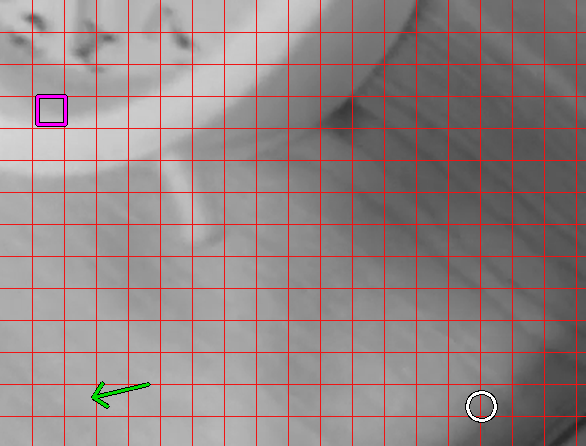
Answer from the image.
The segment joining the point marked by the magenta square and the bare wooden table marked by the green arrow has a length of 2.8 inches.
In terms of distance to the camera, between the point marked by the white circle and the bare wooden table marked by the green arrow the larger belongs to the bare wooden table marked by the green arrow.
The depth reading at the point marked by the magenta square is 3.5 inches.
